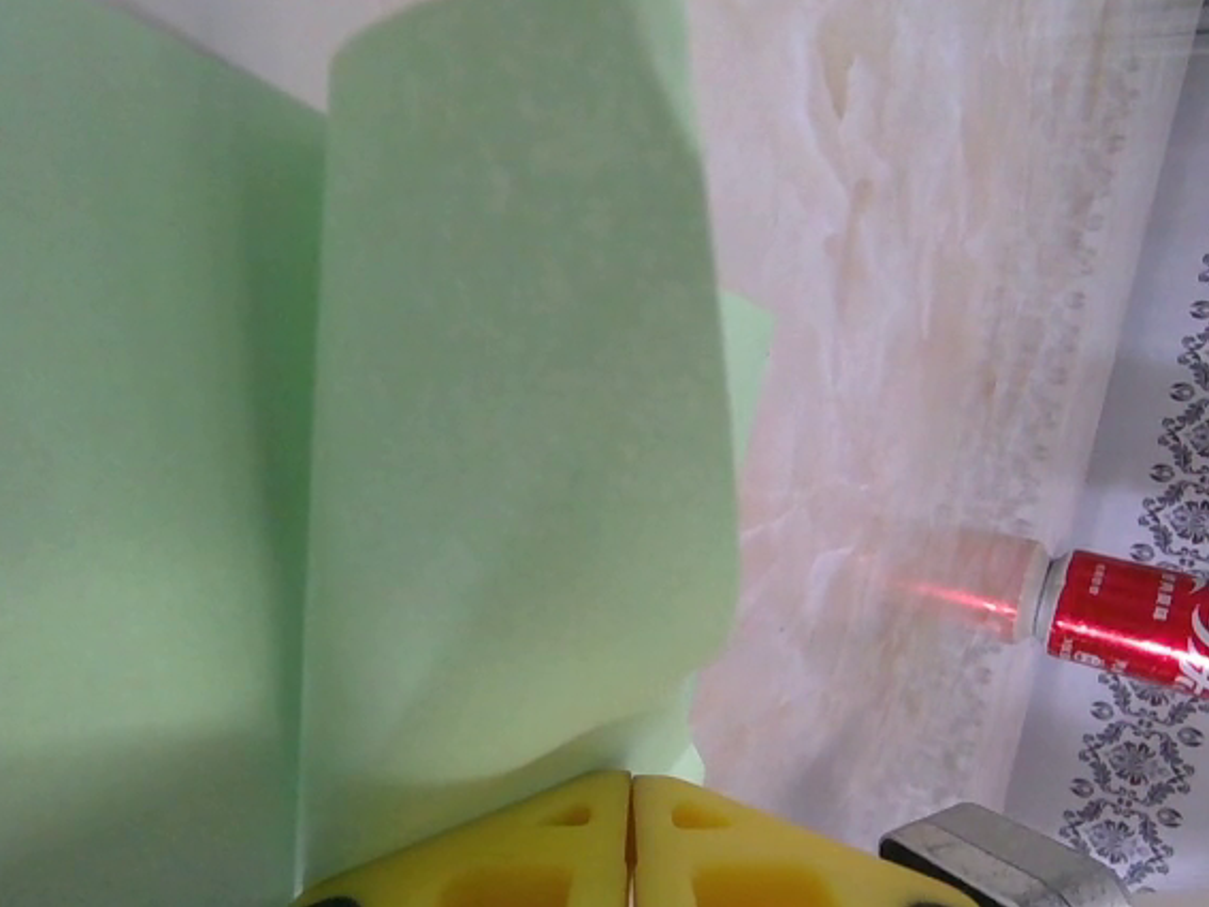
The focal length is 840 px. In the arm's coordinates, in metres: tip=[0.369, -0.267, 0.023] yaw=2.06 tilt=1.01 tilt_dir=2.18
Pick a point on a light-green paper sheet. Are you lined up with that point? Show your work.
Light-green paper sheet: pixel (237, 688)
Spot straight below the gripper: (569, 788)
Offset right in the picture ≈ -0.037 m
Offset up in the picture ≈ 0.032 m
Picture right, in the arm's axes = (cos(yaw), sin(yaw)) = (cos(2.06), sin(2.06)) = (-0.470, 0.883)
Picture up, in the arm's axes = (-sin(yaw), cos(yaw)) = (-0.883, -0.470)
Move = offset right × picture right + offset up × picture up = -0.037 × (-0.470, 0.883) + 0.032 × (-0.883, -0.470) = (-0.011, -0.048) m
New position = tip + move = (0.369, -0.267) + (-0.011, -0.048) = (0.358, -0.315) m
Distance to move = √((-0.011)² + (-0.048)²) = 0.049 m
Lined up (within 0.02 m)? 0.049 ≥ 0.02, so no
